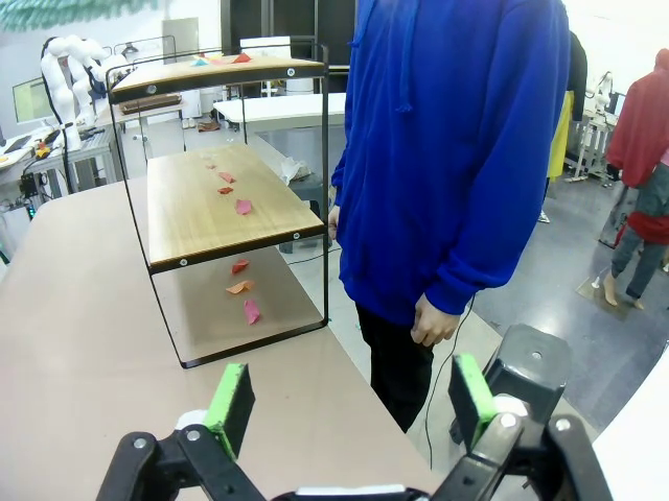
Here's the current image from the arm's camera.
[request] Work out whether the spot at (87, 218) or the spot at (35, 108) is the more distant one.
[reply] The spot at (35, 108)
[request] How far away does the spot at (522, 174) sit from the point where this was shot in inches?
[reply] About 17.2 inches
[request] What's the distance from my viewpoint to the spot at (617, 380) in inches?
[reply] About 53.1 inches
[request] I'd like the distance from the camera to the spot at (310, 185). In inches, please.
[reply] About 86.9 inches
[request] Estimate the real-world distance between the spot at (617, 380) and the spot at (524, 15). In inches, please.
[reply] About 67.8 inches
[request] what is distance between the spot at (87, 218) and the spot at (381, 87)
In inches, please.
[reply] About 30.2 inches
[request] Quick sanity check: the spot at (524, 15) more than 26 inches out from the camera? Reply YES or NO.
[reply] NO
